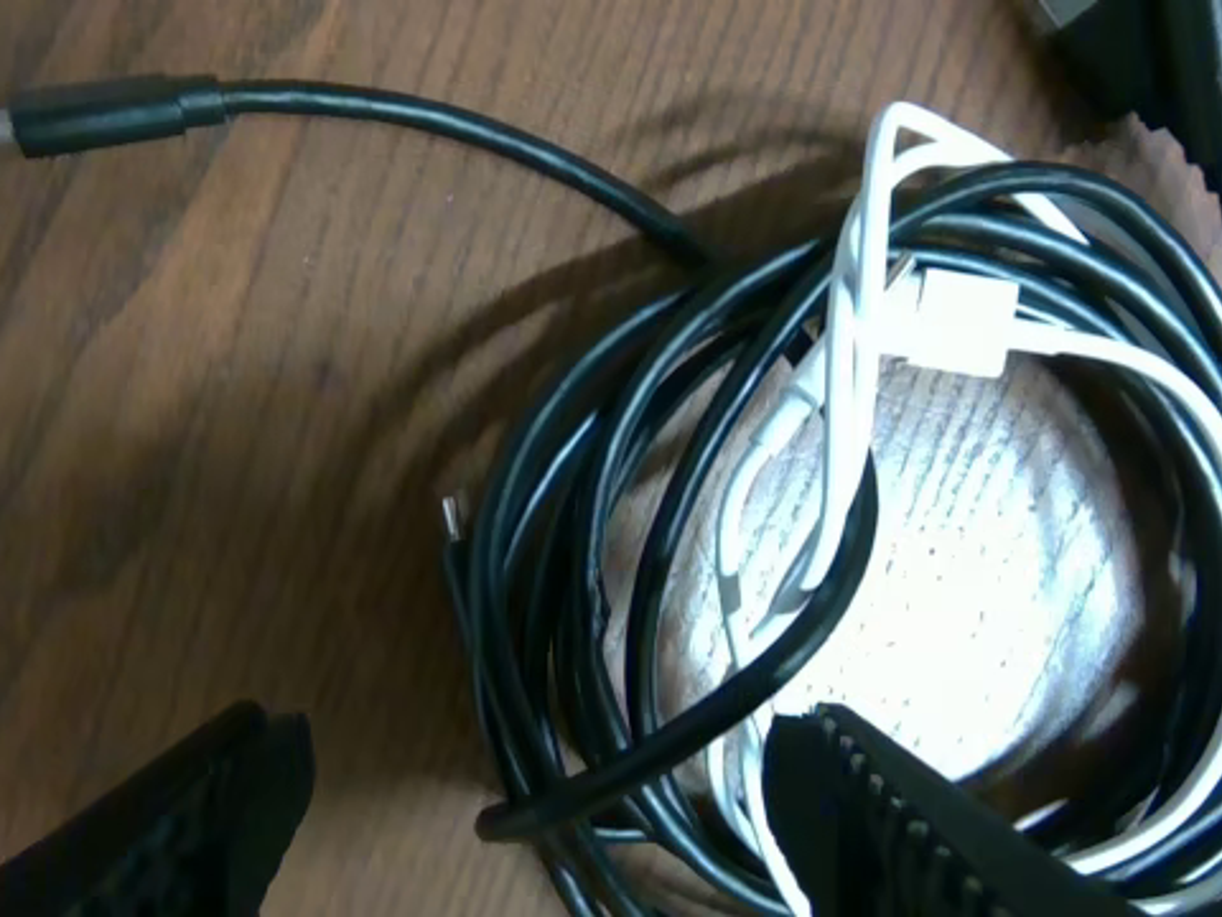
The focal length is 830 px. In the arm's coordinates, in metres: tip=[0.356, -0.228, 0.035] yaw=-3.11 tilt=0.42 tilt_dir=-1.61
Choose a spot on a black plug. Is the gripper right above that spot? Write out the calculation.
Black plug: at (1164, 54)
Going straight down, the gripper lands at: (528, 681)
Gap right in the image ≈ 0.092 m
Gap up in the image ≈ 0.093 m
Image right, in the arm's axes = (cos(yaw), sin(yaw)) = (cos(-3.11), sin(-3.11)) = (-1.000, -0.032)
Image up, in the arm's axes = (-sin(yaw), cos(yaw)) = (0.032, -1.000)
Move = gap right * image right + gap up * image up = 0.092 * (-1.000, -0.032) + 0.093 * (0.032, -1.000) = (-0.089, -0.096) m
New position = tip + move = (0.356, -0.228) + (-0.089, -0.096) = (0.267, -0.324) m
Length of the move = sqrt((-0.089)^2 + (-0.096)^2) = 0.131 m
Lined up (within 0.02 m)? 0.131 >= 0.02, so no
